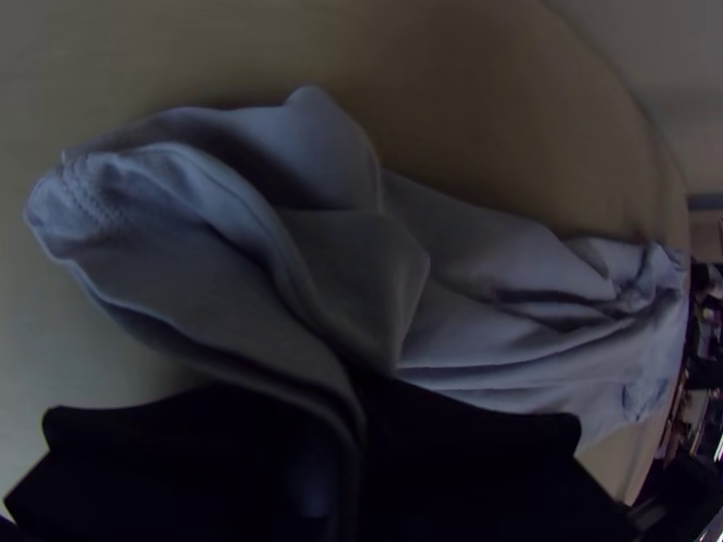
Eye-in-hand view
> Out of the spot at <411, 62> and the spot at <172, 60>, which is closer in? Tell me briefly.
Closer: the spot at <172, 60>
> Which one is deeper in the image, the spot at <30, 291> or the spot at <397, 49>? Tell me briefly.
The spot at <397, 49>.
> Am I right that the spot at <195, 241> is closer to the camera than the spot at <423, 204>, or not?
Yes
